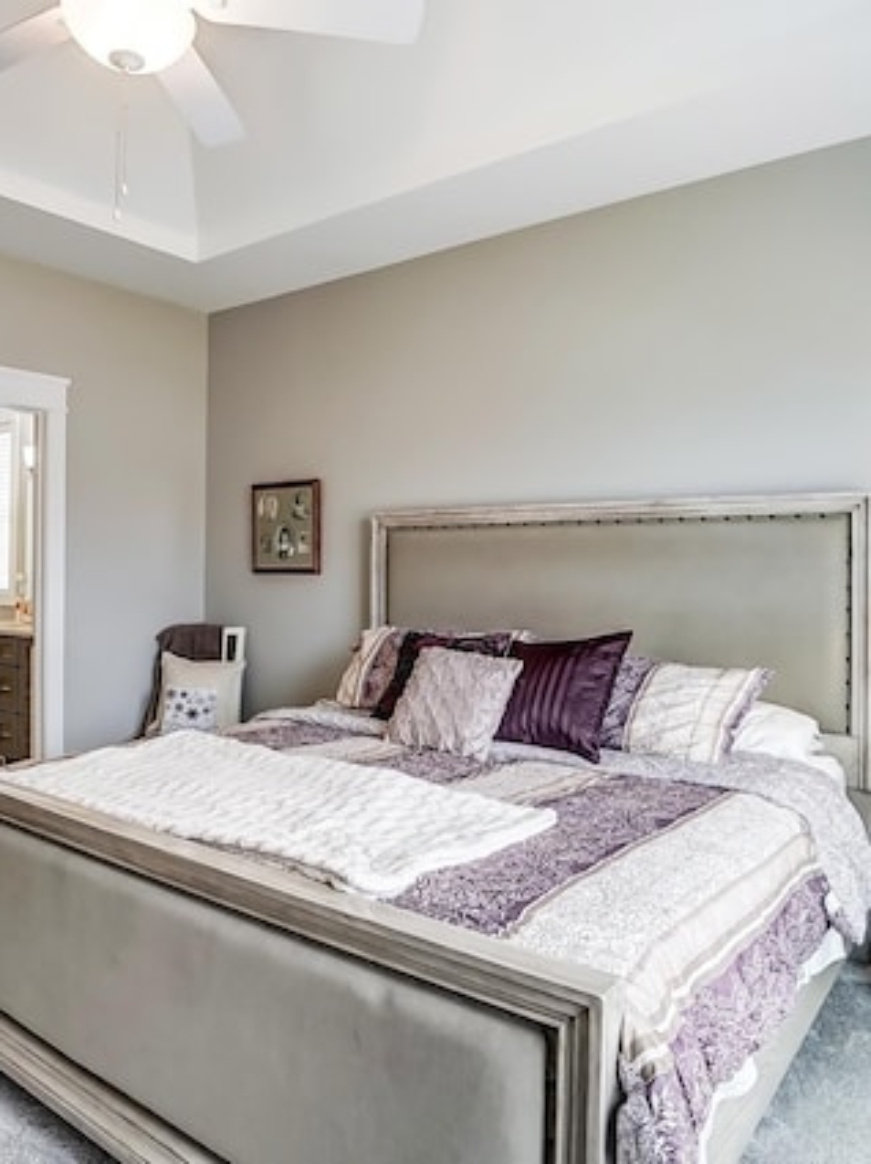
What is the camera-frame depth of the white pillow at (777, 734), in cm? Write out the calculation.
Opposite edges: (734, 735), (823, 747)
Physical size across the line of sight ≈ 28.1 cm
Size in the image = √((823 − 734)² + (747 − 735)²) = 90 px
Focal length ≈ 900 px
Depth = focal length × physical size ÷ size in the image = 900 × 28.1 ÷ 90 = 281.0 cm
